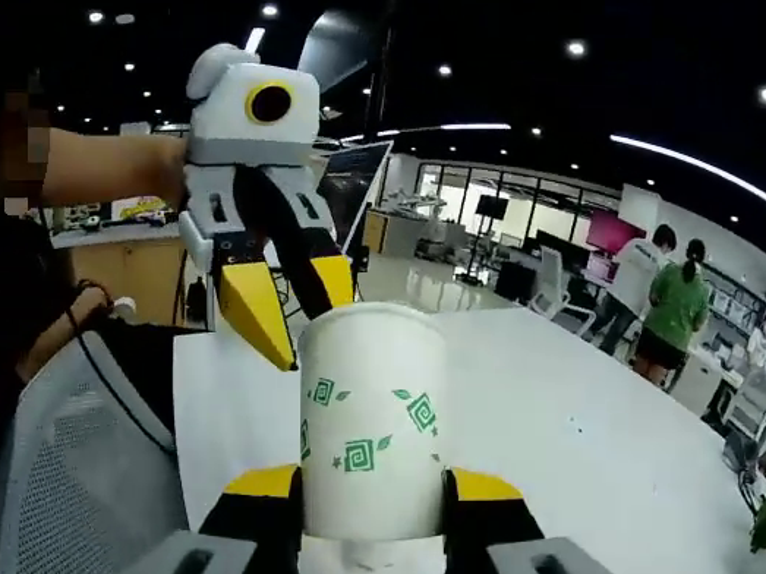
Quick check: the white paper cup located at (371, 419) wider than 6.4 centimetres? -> No.
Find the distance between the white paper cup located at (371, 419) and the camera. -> About 9.5 centimetres.
